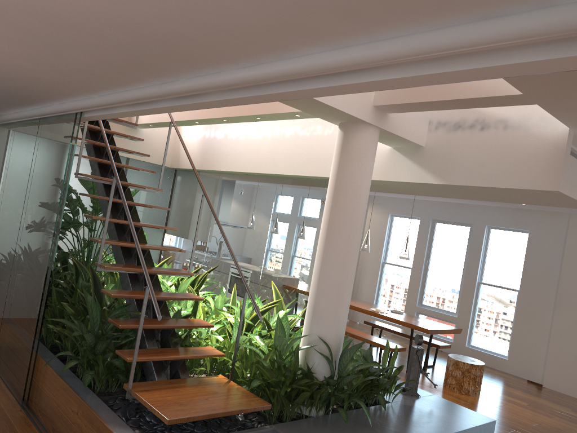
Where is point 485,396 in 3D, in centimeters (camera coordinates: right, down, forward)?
(253, 231, 642)

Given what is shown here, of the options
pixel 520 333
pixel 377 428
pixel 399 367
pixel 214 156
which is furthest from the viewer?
pixel 520 333

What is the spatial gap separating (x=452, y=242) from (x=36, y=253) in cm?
721

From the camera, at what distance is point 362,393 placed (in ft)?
13.1

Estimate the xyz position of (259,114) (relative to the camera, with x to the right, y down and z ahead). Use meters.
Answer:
(-0.28, -0.97, 4.75)

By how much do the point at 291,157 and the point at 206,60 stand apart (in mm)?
3342

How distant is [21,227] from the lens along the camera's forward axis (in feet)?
14.7

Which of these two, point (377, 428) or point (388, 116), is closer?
point (377, 428)

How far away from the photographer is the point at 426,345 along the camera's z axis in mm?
9188

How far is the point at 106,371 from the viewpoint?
3448 millimetres

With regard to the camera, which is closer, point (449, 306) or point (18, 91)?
point (18, 91)

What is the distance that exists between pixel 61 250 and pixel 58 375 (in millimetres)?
2261

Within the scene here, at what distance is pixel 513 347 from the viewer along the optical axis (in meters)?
8.06

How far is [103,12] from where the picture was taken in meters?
1.80

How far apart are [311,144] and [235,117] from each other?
84 cm

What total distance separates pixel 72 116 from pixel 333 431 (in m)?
3.04

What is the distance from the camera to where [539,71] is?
1.45m

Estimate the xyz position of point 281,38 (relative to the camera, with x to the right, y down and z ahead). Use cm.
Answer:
(-2, -62, 175)

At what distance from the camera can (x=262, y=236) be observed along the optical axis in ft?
19.3

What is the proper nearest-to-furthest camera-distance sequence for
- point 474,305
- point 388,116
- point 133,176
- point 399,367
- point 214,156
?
1. point 388,116
2. point 399,367
3. point 214,156
4. point 133,176
5. point 474,305

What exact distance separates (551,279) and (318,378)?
221 inches

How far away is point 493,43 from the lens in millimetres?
1328

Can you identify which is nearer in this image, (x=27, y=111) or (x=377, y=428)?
(x=377, y=428)
